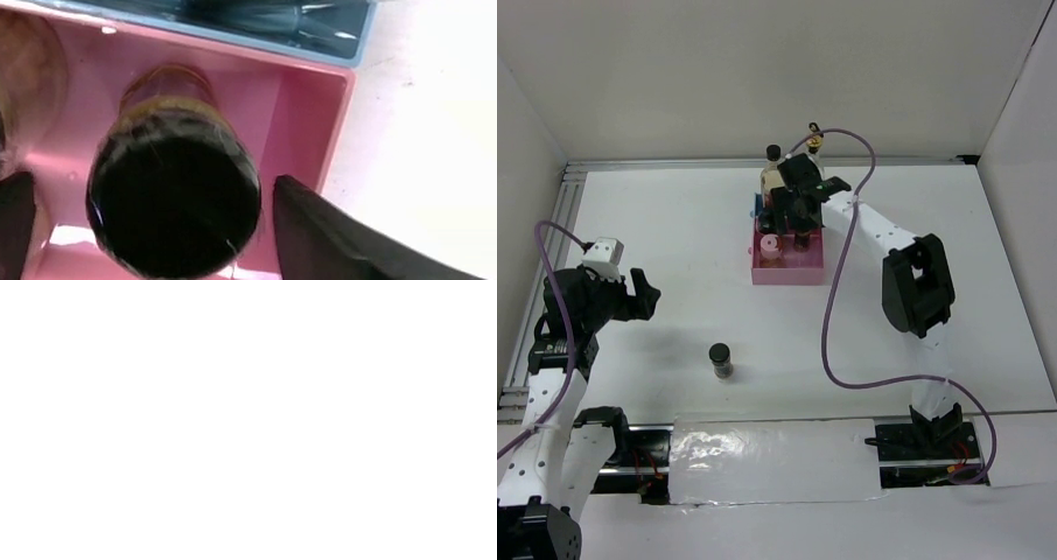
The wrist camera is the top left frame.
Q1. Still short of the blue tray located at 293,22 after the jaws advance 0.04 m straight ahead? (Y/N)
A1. Y

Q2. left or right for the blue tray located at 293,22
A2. It's right for the blue tray located at 293,22.

